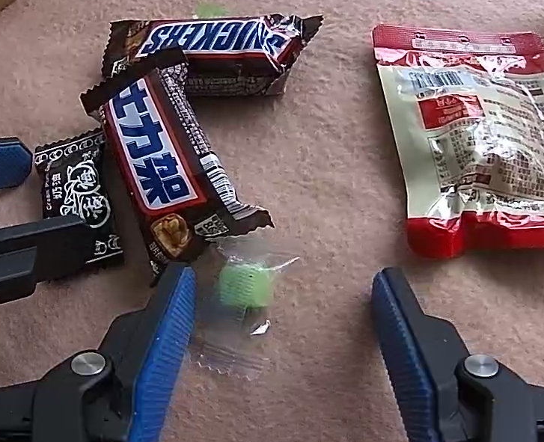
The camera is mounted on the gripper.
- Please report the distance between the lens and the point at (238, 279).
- Around 12.5 centimeters
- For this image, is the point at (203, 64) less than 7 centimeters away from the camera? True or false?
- False
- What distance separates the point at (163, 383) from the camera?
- Around 9.1 centimeters
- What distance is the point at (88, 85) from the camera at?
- Around 17.4 centimeters
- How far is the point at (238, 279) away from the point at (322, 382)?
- Around 3.7 centimeters
